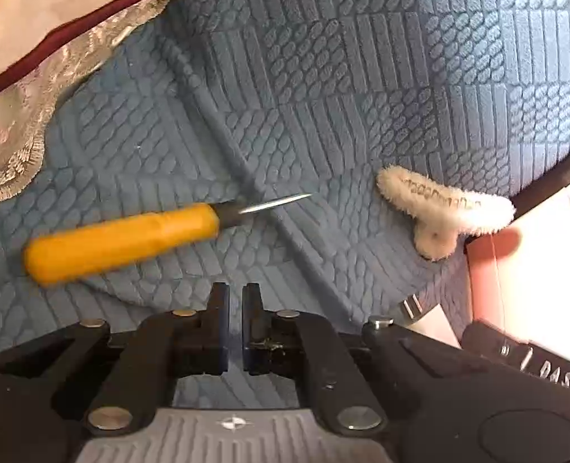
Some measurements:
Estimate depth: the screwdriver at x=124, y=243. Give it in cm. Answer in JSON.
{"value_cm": 18.2}
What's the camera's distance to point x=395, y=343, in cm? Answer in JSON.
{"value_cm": 9.2}
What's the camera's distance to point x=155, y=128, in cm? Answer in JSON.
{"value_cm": 23.9}
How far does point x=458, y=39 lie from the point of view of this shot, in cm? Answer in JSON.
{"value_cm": 27.1}
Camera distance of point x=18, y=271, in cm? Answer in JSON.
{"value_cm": 15.8}
